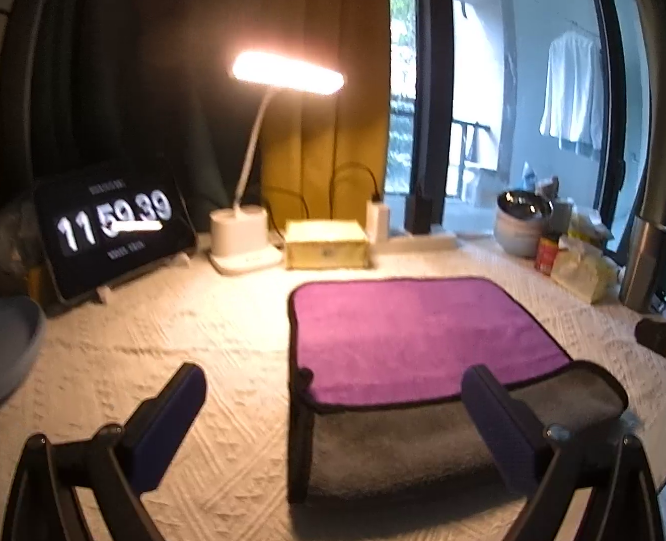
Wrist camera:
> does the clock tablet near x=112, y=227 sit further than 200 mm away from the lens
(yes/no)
Yes
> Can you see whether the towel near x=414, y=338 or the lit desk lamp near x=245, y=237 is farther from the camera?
The lit desk lamp is more distant.
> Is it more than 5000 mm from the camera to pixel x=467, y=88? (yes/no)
No
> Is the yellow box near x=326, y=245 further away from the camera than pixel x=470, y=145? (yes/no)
No
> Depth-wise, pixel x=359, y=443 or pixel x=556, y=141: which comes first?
It looks like pixel x=359, y=443 is nearer.
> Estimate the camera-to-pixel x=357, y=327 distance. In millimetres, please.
Approximately 315 mm.
